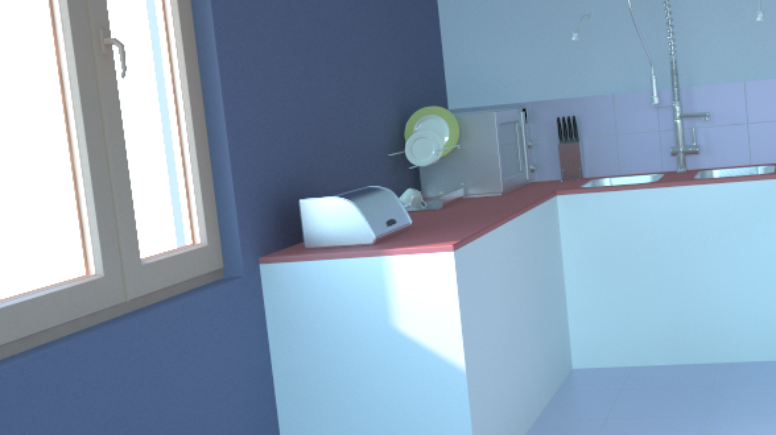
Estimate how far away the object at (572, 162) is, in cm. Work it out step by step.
Endpoints: (568, 142), (572, 181)
Actual size ≈ 17.8 cm
Apparent size = sqrt((572 - 568)^2 + (181 - 142)^2) = 39 px
Focal length ≈ 1170 px
Distance = focal length * actual size / apparent size = 1170 * 17.8 / 39 = 534.0 cm
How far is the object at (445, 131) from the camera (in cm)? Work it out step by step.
Endpoints: (404, 131), (459, 131)
Actual size ≈ 22.6 cm
Apparent size = 459 - 404 = 55 px
Distance = focal length * actual size / apparent size = 1170 * 22.6 / 55 = 480.8 cm
